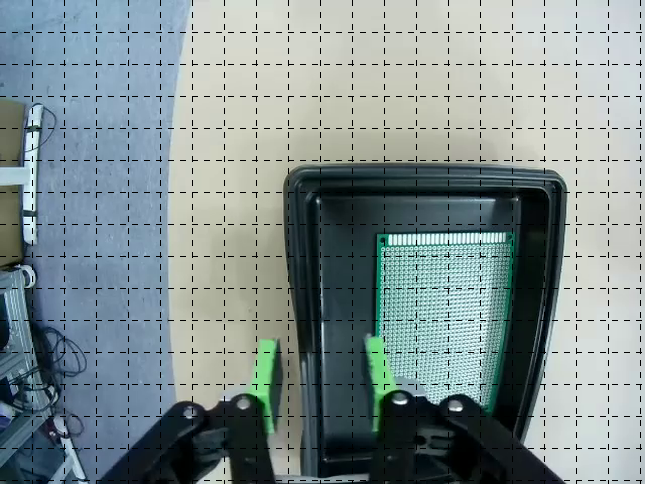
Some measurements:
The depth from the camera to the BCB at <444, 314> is 19.4 cm.
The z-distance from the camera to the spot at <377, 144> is 17.9 cm.
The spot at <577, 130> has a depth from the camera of 18.2 cm.
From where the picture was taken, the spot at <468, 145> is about 18.1 cm away.
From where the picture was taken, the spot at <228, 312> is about 18.9 cm away.
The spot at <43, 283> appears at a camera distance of 105.0 cm.
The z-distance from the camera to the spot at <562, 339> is 20.6 cm.
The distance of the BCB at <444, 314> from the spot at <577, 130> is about 14.5 cm.
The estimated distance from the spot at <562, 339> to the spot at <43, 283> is 146.4 cm.
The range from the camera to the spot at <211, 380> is 19.6 cm.
